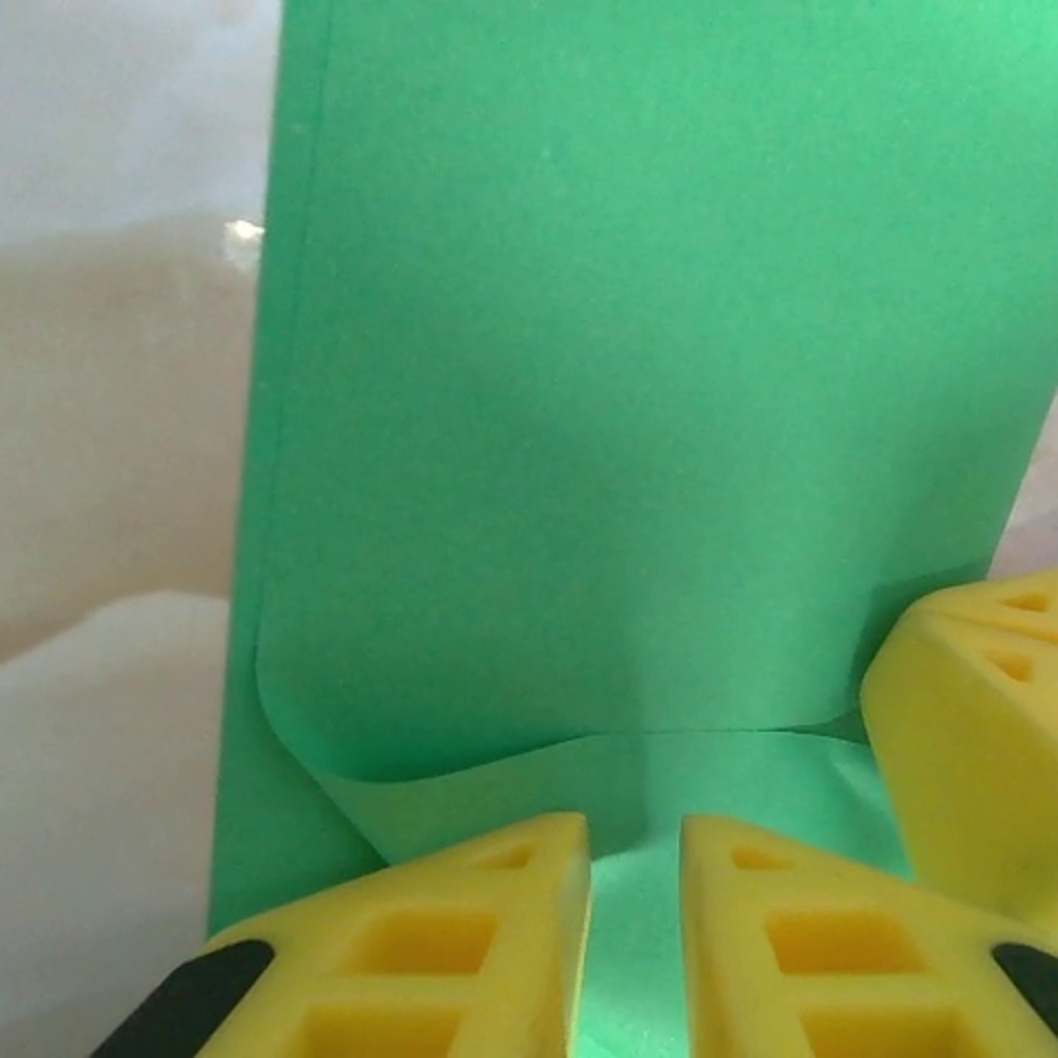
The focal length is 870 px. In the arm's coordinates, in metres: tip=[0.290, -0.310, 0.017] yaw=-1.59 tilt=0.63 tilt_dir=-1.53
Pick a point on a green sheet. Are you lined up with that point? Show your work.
Green sheet: at (671, 309)
Going straight down, the gripper lands at: (618, 839)
Error right in the picture ≈ 0.006 m
Error up in the picture ≈ 0.057 m
Picture right, in the arm's axes = (cos(yaw), sin(yaw)) = (cos(-1.59), sin(-1.59)) = (-0.019, -1.000)
Picture up, in the arm's axes = (-sin(yaw), cos(yaw)) = (1.000, -0.019)
Move = error right × picture right + error up × picture up = 0.006 × (-0.019, -1.000) + 0.057 × (1.000, -0.019) = (0.057, -0.007) m
Target = tip + move = (0.290, -0.310) + (0.057, -0.007) = (0.347, -0.317) m
Distance to move = √(0.057² + (-0.007)²) = 0.057 m
Lined up (within 0.02 m)? 0.057 ≥ 0.02, so no
